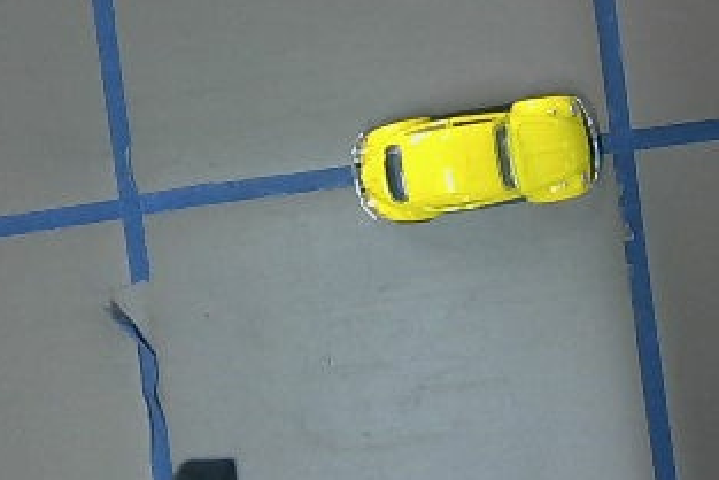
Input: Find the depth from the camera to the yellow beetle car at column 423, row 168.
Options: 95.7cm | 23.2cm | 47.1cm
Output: 47.1cm
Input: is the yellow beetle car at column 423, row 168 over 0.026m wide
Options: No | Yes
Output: Yes
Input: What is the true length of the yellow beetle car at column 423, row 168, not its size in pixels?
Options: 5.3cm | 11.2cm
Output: 11.2cm
